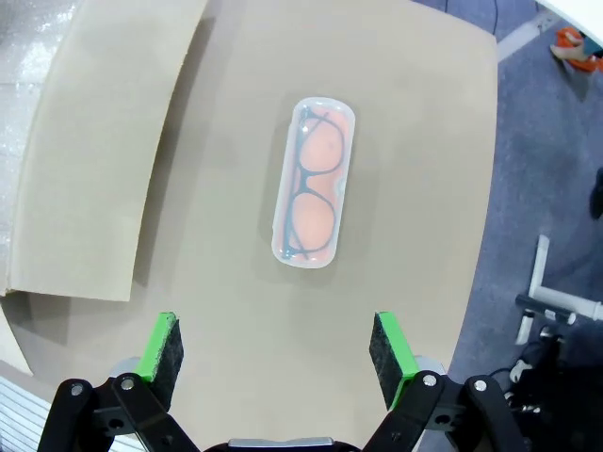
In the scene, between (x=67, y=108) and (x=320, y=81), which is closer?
(x=67, y=108)

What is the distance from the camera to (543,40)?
48.80 inches

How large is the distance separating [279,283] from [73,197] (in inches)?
8.45

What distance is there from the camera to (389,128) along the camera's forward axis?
0.338 metres

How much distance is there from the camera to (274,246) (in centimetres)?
33.4

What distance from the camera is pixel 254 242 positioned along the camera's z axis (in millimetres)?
334

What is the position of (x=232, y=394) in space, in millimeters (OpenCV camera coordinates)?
(-76, 177, 339)

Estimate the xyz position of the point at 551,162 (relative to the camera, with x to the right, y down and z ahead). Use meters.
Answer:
(1.139, -0.318, 1.242)

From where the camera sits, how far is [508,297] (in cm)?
124.5

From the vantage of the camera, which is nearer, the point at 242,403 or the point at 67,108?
the point at 67,108

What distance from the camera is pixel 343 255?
0.339 meters

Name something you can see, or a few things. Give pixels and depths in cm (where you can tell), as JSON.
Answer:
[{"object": "tan table", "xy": [415, 122], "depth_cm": 33.9}, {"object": "flat oblong plastic glasses case", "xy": [314, 181]}]

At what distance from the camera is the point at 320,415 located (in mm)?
345

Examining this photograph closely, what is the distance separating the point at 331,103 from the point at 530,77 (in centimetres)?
150.7

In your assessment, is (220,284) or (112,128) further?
(220,284)

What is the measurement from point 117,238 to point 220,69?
0.664 feet

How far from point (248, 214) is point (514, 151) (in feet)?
4.450

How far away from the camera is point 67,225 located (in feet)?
0.842
